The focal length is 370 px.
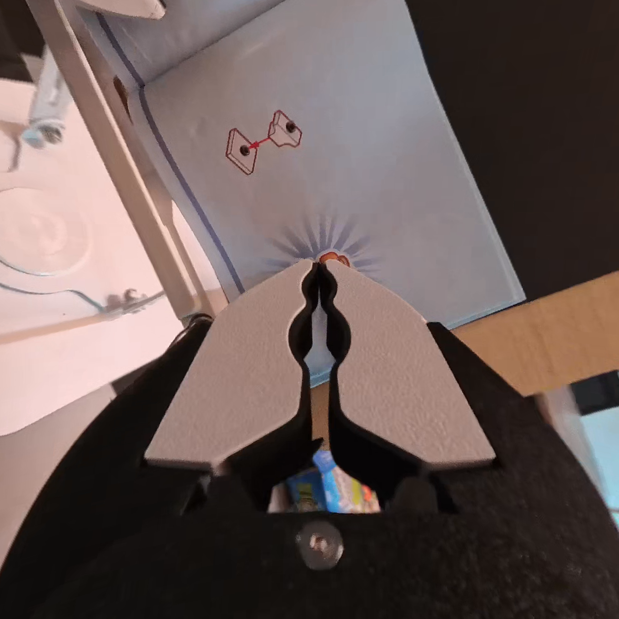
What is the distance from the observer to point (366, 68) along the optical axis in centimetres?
11.7

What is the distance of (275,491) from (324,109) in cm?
34.4

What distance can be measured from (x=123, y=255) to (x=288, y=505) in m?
0.28

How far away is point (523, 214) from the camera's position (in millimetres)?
124

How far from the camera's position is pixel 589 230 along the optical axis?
4.81 inches

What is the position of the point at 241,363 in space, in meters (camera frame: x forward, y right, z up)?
(0.085, -0.015, -0.012)

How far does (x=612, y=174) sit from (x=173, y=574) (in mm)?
158

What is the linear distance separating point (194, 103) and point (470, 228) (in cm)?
10.8

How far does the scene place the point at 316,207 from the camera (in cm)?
13.2

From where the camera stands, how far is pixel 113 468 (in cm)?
6.5

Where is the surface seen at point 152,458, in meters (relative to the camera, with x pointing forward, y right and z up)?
(0.067, -0.027, -0.026)

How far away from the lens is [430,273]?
0.13 metres

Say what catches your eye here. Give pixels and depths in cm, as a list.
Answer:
- booklet [356,181]: 12.7 cm

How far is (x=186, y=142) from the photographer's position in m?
0.13

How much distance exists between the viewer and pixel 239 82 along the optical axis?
4.86 inches
